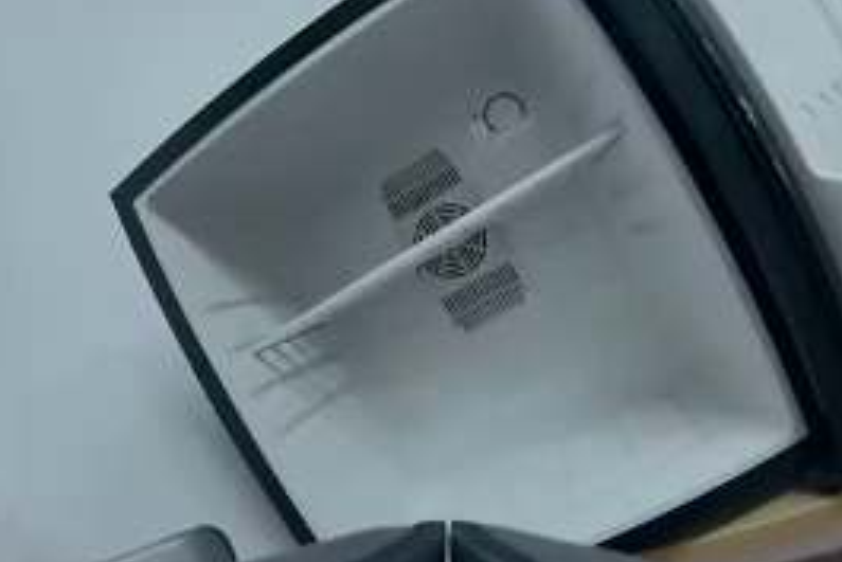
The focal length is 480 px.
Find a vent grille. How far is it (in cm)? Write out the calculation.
Location: (497, 290)
Edges: (452, 314), (520, 280)
Span in the image = sqrt((520 - 452)**2 + (314 - 280)**2) = 76 px
True span ~ 8.6 cm
Depth = focal length * true span / span in the image = 480 * 8.6 / 76 = 54.3 cm
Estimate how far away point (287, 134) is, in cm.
40.0
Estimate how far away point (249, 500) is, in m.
0.585
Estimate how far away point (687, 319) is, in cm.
42.6
